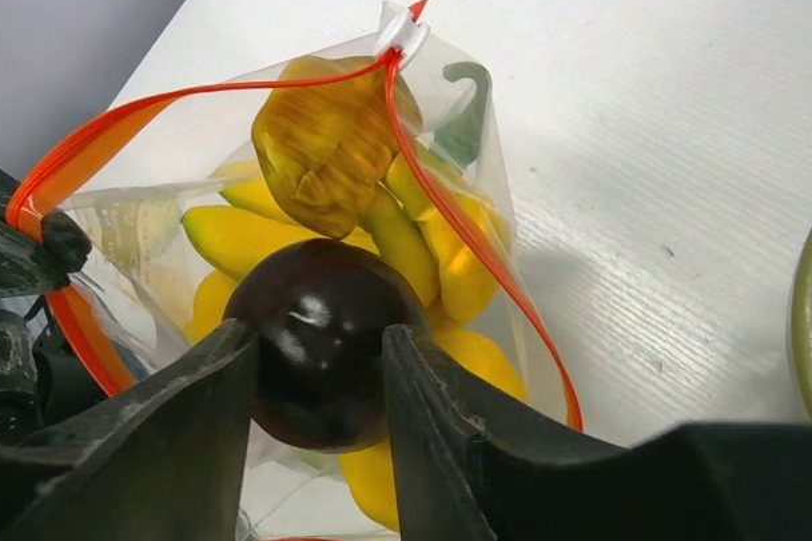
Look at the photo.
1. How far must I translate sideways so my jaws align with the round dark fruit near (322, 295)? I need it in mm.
Just about 1 mm right.
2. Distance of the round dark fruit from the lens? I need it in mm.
Somewhere near 143 mm.
